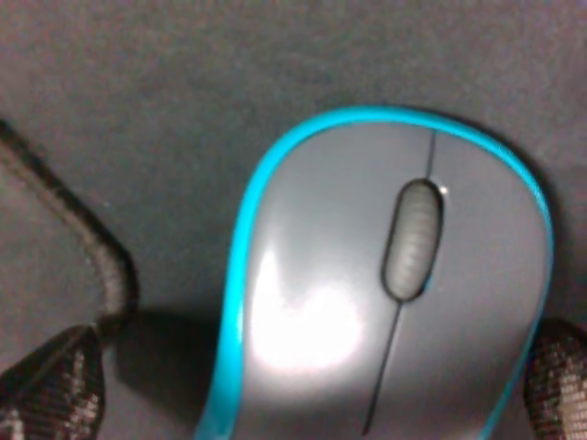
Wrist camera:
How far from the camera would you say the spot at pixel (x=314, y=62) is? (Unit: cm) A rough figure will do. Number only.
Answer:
11
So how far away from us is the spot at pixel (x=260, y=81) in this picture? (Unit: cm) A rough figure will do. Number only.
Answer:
12
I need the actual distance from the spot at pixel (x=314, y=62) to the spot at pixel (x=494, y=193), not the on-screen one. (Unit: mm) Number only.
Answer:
44
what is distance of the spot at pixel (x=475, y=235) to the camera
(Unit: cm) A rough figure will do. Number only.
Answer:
10
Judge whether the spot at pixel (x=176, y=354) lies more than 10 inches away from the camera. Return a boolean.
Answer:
false
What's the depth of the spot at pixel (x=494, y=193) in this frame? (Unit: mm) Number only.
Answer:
101
